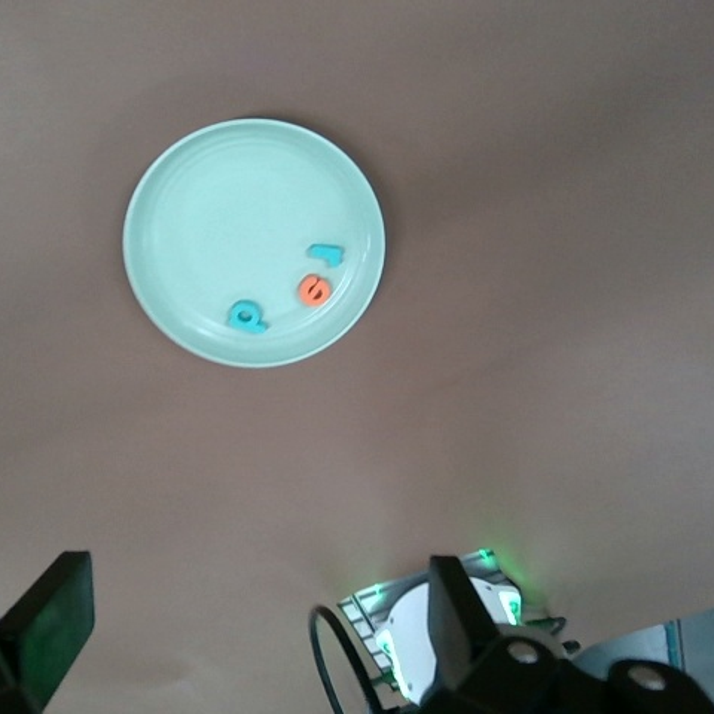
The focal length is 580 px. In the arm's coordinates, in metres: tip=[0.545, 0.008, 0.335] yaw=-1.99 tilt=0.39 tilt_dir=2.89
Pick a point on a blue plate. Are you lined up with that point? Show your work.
Blue plate: at (252, 207)
Where the gripper would land: (255, 236)
Offset right in the picture ~ -0.001 m
Offset up in the picture ~ 0.022 m
Picture right, in the arm's axes = (cos(yaw), sin(yaw)) = (cos(-1.99), sin(-1.99)) = (-0.407, -0.913)
Picture up, in the arm's axes = (-sin(yaw), cos(yaw)) = (0.913, -0.407)
Move = offset right * picture right + offset up * picture up = -0.001 * (-0.407, -0.913) + 0.022 * (0.913, -0.407) = (0.020, -0.008) m
Goal = tip + move = (0.545, 0.008) + (0.020, -0.008) = (0.565, 0.000) m
Length of the move = sqrt(0.020**2 + (-0.008)**2) = 0.022 m
Lined up (within 0.02 m)? 0.022 >= 0.02, so no
